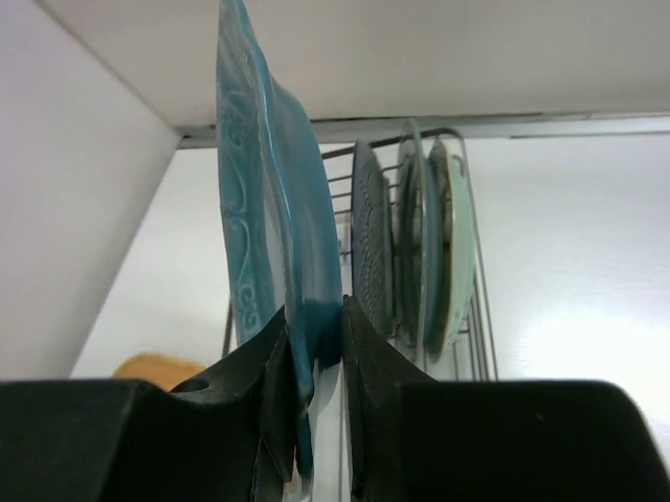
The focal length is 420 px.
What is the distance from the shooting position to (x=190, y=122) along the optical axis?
768 mm

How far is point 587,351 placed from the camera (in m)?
0.39

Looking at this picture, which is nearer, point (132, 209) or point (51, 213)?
point (51, 213)

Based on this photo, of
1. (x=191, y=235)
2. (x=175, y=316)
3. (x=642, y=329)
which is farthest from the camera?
(x=191, y=235)

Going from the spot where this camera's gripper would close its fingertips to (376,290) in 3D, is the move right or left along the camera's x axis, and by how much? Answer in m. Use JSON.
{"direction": "right", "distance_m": 0.033}

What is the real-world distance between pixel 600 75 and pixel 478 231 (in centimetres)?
22.2

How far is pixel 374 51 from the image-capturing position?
1.696 feet

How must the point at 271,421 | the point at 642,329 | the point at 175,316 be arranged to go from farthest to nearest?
the point at 175,316
the point at 642,329
the point at 271,421

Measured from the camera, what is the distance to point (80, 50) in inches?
24.48

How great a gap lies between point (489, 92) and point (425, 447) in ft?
1.89

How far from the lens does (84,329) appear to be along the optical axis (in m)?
0.67

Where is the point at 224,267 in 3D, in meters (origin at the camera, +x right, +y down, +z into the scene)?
(-0.161, 0.019, 0.594)

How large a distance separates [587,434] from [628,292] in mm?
456

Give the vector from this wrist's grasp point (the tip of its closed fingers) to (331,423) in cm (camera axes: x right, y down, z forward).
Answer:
(-0.1, 16.2, 29.1)

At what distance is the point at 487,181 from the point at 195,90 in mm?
487

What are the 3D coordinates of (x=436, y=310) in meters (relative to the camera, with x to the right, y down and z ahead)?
(0.066, 0.038, 0.277)

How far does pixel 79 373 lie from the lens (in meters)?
0.61

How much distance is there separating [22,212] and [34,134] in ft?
0.37

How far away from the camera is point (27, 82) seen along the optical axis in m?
0.56

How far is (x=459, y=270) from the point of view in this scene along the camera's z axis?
0.893 feet

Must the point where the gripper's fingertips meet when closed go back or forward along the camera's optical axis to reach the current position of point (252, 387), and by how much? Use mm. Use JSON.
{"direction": "back", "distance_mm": 80}

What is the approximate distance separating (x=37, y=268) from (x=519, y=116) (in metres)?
0.71

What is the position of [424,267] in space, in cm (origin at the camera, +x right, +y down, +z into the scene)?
(5.6, 0.8, 26.5)

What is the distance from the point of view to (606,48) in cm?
43.3

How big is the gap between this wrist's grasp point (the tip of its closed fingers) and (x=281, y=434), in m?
0.07

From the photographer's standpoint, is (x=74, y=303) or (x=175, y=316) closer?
(x=175, y=316)

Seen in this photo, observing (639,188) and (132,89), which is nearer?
(639,188)
